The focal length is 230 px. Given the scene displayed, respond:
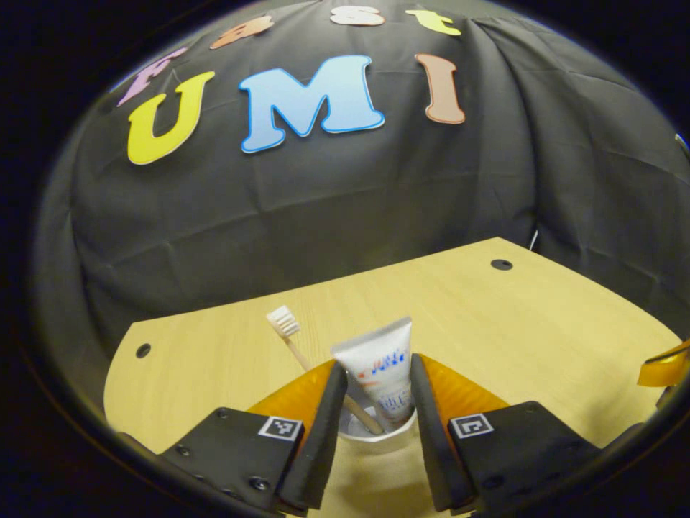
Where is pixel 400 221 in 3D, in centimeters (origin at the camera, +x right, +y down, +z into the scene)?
(15.8, -12.4, 63.6)

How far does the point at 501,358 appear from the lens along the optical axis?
23.5 centimetres

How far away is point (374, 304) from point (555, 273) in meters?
0.45

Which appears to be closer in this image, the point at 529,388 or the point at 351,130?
the point at 529,388

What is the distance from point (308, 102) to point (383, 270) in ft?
1.86

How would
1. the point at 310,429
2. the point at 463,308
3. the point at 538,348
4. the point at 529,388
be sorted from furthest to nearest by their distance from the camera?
the point at 463,308
the point at 538,348
the point at 529,388
the point at 310,429

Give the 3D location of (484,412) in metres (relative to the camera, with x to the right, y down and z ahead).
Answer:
(0.051, 0.068, 0.057)

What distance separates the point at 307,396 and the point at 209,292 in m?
0.62

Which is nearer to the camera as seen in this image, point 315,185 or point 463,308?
point 463,308

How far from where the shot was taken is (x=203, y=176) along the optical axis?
505mm

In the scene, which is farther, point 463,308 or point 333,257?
point 333,257

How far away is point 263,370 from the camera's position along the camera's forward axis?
0.961 feet

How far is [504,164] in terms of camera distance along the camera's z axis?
59.9 cm

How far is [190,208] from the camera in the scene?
1.701 feet

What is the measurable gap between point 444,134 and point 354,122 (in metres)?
0.28

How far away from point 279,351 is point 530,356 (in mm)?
380

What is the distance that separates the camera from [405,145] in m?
0.56

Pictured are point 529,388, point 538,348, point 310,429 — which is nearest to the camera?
point 310,429

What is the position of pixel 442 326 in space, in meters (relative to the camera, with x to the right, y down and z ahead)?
(0.153, 0.124, 0.329)

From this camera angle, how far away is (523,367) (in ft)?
0.67

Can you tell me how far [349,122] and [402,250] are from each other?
447 mm

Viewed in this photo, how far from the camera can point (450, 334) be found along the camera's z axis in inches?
12.19

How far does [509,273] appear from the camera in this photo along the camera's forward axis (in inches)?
16.80
